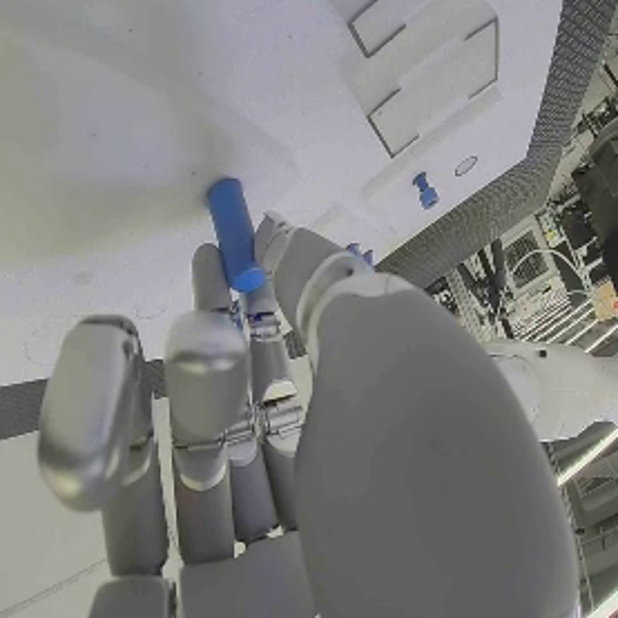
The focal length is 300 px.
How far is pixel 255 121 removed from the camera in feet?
0.398

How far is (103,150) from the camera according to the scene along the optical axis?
95 millimetres

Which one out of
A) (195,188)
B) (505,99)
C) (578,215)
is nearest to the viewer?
(195,188)

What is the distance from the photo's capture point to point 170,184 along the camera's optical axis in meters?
0.127

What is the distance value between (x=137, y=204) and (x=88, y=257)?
3.8cm

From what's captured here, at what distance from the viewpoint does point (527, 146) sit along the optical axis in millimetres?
248

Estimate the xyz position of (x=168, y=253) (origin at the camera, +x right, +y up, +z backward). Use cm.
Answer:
(-8.1, 2.7, -16.5)

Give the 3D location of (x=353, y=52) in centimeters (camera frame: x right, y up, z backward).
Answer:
(1.7, 8.6, -10.8)

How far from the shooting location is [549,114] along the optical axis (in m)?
0.211

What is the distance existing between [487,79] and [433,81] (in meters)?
0.033

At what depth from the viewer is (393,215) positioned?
0.832ft

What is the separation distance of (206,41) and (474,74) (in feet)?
0.383

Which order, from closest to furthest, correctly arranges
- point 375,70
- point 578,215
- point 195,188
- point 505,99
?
point 375,70 < point 195,188 < point 505,99 < point 578,215

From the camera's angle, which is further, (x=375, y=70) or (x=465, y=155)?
(x=465, y=155)

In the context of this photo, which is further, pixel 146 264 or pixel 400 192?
pixel 400 192

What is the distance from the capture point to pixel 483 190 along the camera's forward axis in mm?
308

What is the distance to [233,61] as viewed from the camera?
94 mm

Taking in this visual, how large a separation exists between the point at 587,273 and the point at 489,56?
3.361m

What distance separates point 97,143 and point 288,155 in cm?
8.9

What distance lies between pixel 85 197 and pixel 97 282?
0.058m

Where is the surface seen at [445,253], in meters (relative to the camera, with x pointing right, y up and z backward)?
(0.229, 0.079, -0.476)

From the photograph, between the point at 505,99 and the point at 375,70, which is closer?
the point at 375,70

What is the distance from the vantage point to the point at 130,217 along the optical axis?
0.129 m
